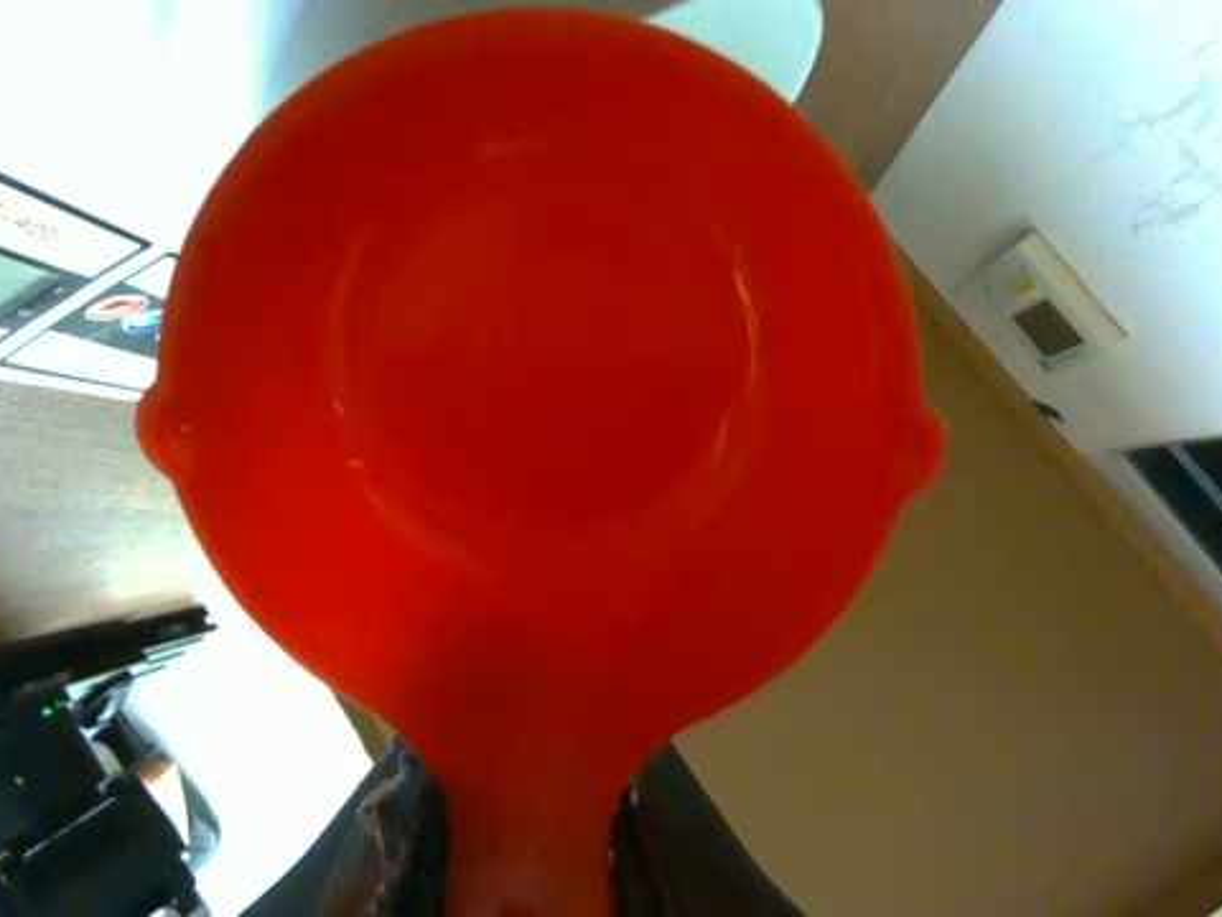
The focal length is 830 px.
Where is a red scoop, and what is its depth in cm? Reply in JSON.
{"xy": [543, 434], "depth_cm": 9.0}
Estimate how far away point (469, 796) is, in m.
0.077
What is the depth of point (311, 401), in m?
0.086
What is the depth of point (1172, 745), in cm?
90.5
